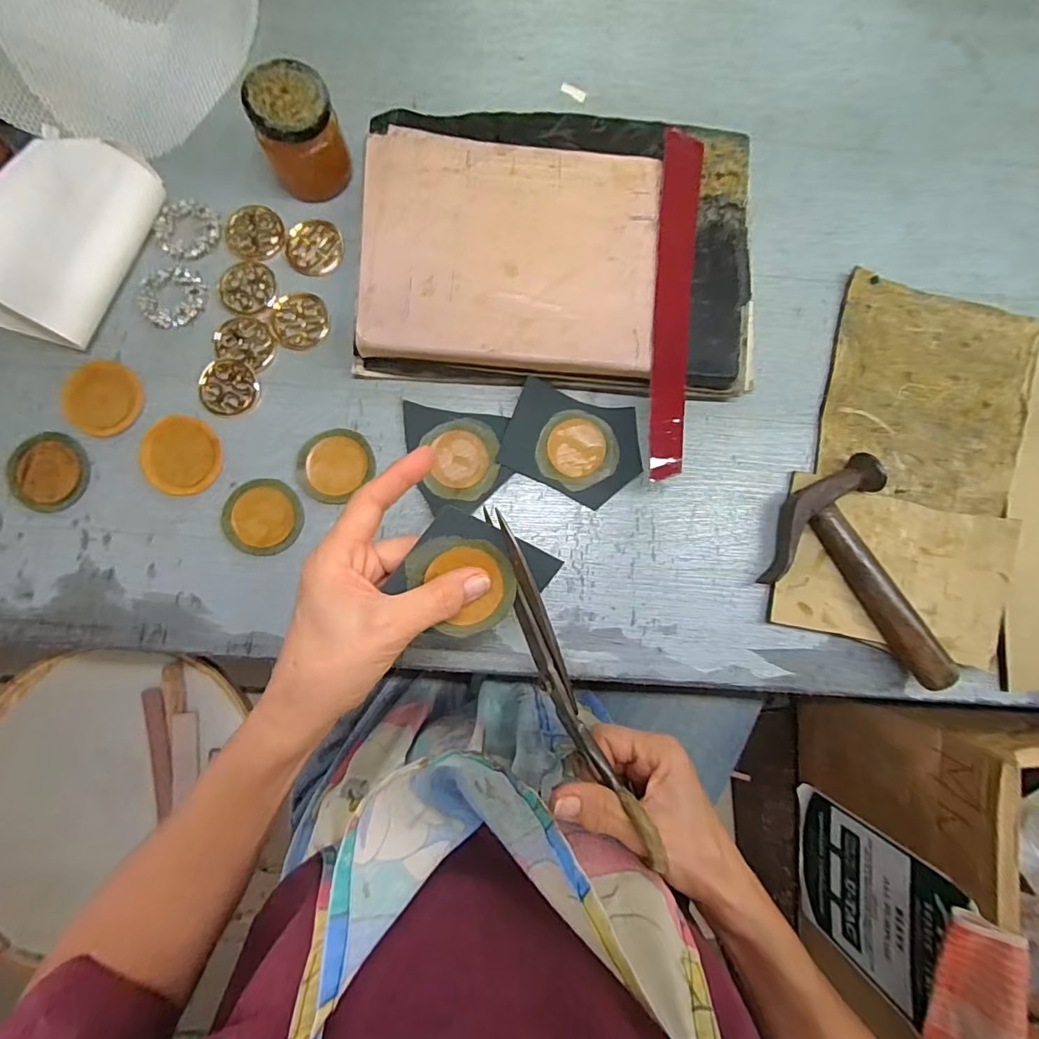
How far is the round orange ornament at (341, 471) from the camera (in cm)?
38.8
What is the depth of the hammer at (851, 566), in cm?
37.7
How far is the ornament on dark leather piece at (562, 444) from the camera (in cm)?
39.6
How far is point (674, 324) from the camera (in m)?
0.369
